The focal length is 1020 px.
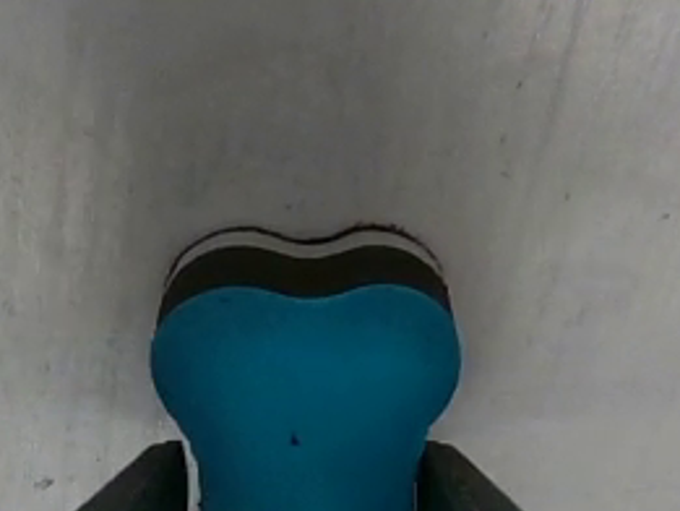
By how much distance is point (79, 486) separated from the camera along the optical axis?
16.2cm

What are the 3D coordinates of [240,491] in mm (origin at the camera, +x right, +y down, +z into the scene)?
(-14, 33, 138)

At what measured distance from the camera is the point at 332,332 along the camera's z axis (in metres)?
0.127

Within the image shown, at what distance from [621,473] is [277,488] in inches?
2.36

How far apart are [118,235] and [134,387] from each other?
0.082 ft

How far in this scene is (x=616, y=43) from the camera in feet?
0.448

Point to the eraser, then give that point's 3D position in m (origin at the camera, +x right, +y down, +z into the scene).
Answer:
(306,467), at (-0.005, 0.029, 0.137)

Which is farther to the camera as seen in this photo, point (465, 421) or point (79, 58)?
point (465, 421)

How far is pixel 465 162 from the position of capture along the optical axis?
0.462 ft

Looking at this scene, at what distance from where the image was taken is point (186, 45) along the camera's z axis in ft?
0.440

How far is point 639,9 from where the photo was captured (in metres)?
0.135

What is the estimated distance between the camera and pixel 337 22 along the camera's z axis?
134 mm

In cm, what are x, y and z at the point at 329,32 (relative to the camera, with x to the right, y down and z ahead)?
(-0.1, -2.8, 13.4)

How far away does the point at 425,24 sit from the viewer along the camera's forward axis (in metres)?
0.134

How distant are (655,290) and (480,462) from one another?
0.126 ft

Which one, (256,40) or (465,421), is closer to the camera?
(256,40)

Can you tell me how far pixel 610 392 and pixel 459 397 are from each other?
0.076 ft
